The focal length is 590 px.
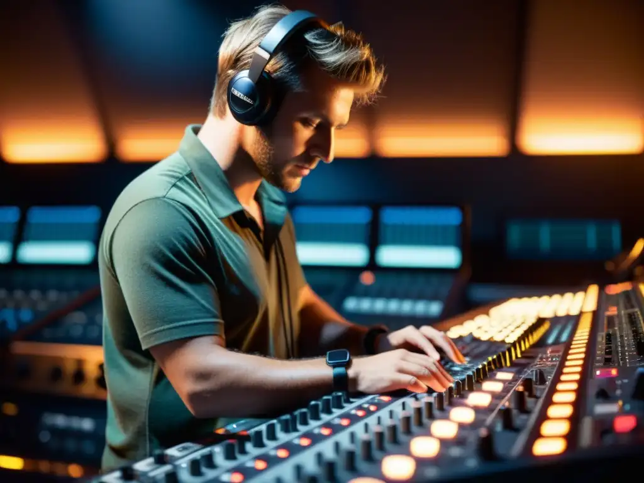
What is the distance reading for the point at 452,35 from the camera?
94.9 inches

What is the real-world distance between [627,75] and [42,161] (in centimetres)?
272

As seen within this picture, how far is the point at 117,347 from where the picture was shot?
1.01 m

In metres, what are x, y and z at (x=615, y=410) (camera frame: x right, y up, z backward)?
(0.28, -0.16, -0.57)

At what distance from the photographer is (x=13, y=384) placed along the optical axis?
1.95m

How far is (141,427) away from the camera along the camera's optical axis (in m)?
0.98

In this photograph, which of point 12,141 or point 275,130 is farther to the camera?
point 12,141

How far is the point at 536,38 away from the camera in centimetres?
235

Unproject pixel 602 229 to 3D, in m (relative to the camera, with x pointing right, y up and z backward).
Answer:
(1.06, 0.05, -2.24)

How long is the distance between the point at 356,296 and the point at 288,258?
0.83 metres

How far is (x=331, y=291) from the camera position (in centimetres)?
220

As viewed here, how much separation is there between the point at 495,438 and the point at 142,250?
0.55 m

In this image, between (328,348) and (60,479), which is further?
(60,479)

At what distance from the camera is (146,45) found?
282cm

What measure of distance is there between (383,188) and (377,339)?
152cm

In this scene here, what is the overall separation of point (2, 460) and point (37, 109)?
1.90 m

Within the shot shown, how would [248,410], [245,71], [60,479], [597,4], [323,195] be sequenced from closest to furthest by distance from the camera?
[248,410], [245,71], [60,479], [597,4], [323,195]

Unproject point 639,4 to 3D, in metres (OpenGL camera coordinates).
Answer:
(1.17, 0.88, -2.20)

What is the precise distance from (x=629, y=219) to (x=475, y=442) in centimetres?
201

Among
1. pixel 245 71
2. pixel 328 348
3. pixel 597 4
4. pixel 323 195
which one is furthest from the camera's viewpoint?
pixel 323 195

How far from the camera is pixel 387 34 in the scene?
8.13 feet

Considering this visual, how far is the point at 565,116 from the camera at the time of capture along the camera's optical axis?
7.98ft

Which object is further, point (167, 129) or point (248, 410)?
point (167, 129)
